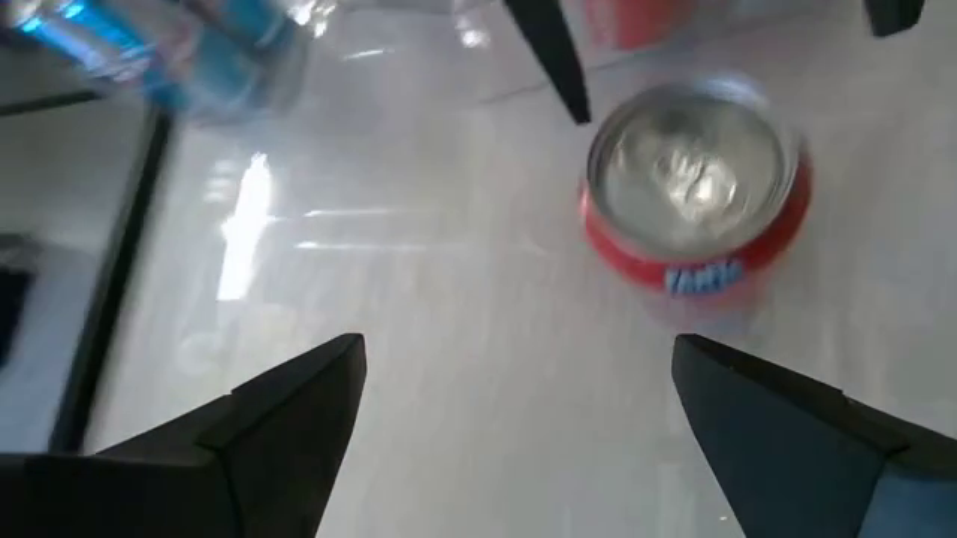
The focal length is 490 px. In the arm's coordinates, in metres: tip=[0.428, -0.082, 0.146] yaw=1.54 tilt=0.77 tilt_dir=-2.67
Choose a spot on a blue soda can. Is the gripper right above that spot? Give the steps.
Blue soda can: pixel (141, 44)
Going straight down, the gripper lands at: (634, 395)
Error right in the picture ≈ -0.290 m
Error up in the picture ≈ 0.238 m
Picture right, in the arm's axes = (cos(yaw), sin(yaw)) = (cos(1.54), sin(1.54)) = (0.031, 1.000)
Picture up, in the arm's axes = (-sin(yaw), cos(yaw)) = (-1.000, 0.031)
Move = error right × picture right + error up × picture up = -0.290 × (0.031, 1.000) + 0.238 × (-1.000, 0.031) = (-0.247, -0.283) m
Goal = tip + move = (0.428, -0.082) + (-0.247, -0.283) = (0.181, -0.365) m
Length of the move = √((-0.247)² + (-0.283)²) = 0.376 m
Lined up (within 0.02 m)? 0.376 ≥ 0.02, so no
